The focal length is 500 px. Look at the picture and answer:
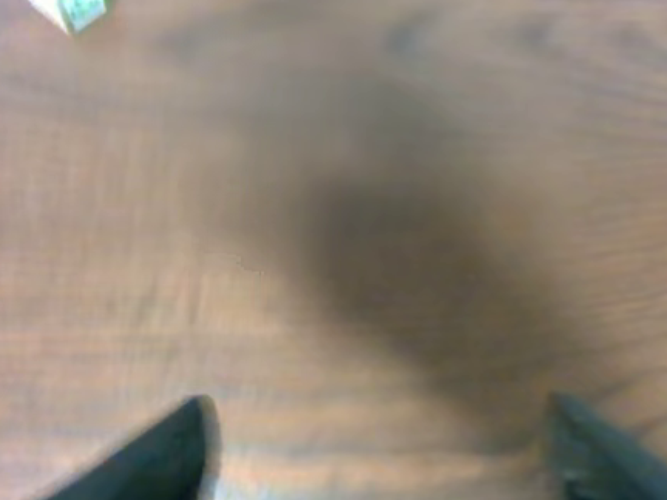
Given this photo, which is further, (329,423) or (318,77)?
(318,77)

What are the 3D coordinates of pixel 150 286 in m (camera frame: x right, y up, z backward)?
(-0.089, -0.018, -0.254)

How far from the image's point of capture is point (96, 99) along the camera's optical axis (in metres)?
0.28

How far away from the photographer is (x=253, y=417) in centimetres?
24.1

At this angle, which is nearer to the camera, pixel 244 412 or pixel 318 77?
pixel 244 412

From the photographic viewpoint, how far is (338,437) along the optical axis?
9.53 inches

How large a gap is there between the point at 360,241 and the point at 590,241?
0.459 ft

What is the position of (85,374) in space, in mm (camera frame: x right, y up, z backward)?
(-114, -58, -239)

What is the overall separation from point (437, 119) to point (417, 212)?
63 millimetres

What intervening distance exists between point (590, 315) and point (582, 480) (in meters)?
0.23

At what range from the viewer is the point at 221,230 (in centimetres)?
26.6

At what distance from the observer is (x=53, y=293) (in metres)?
0.25

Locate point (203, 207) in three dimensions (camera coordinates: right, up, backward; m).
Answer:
(-0.067, 0.022, -0.268)

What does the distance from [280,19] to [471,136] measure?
0.449ft

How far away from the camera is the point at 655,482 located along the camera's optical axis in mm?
62

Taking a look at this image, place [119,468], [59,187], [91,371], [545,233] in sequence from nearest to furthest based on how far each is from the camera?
[119,468], [91,371], [59,187], [545,233]

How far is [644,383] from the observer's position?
26.6cm

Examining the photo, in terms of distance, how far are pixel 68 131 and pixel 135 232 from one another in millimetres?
66

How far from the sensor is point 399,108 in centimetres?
30.0

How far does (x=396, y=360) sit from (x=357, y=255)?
0.06 meters

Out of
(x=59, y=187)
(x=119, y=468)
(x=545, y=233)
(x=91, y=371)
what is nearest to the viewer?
(x=119, y=468)

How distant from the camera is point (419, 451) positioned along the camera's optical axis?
0.800 feet

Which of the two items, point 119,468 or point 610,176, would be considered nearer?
point 119,468
